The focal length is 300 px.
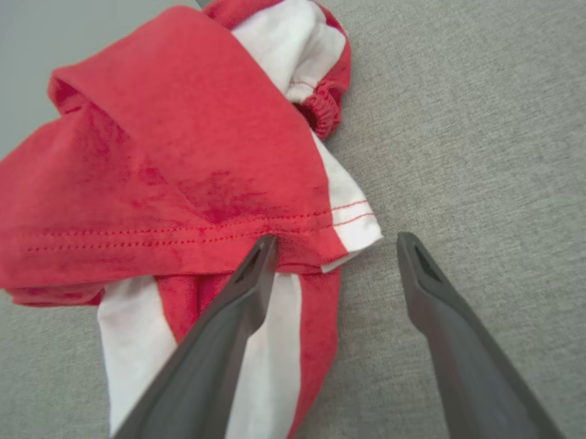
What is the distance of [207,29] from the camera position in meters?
0.10

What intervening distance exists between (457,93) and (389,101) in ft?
0.10

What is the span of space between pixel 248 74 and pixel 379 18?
0.422ft

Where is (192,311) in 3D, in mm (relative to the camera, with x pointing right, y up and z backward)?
(-38, -35, -119)

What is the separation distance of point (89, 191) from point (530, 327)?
0.16 meters

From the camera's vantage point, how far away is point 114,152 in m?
0.11

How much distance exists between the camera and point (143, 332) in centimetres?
11.7

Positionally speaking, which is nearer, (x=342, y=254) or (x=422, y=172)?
(x=342, y=254)

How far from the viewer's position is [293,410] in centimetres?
9.6

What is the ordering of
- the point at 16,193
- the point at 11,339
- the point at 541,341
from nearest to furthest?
1. the point at 541,341
2. the point at 16,193
3. the point at 11,339

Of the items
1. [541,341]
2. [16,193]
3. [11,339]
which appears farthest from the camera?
[11,339]

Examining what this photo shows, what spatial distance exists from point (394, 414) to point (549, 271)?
0.237ft

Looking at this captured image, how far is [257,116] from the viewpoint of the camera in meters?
0.10

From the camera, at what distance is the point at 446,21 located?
0.15 meters

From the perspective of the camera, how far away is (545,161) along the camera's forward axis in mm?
105

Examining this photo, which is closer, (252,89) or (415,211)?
(252,89)

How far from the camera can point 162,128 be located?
101 mm

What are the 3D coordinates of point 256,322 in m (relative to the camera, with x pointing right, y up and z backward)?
(-0.010, -0.029, -0.086)

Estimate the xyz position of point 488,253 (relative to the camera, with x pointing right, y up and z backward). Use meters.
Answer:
(0.071, -0.013, -0.103)

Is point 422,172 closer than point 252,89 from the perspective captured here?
No

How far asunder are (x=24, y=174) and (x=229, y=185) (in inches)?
2.89

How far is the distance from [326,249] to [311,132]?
4.0cm

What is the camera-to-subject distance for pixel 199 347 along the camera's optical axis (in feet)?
0.23
